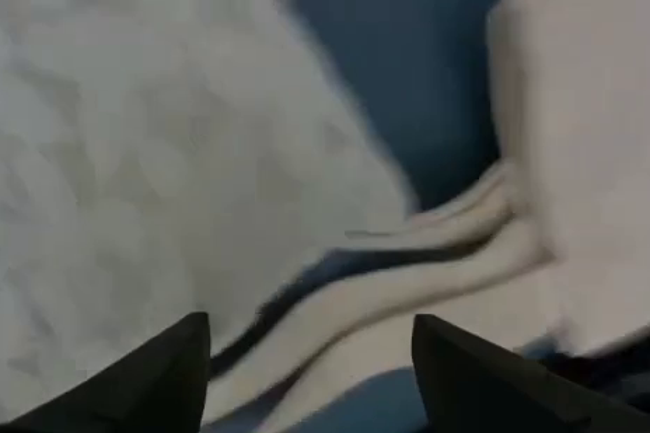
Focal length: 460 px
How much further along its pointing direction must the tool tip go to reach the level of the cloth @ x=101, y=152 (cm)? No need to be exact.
4 cm
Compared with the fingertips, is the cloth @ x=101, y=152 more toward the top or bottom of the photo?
top
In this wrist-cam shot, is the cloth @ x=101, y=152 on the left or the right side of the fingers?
left
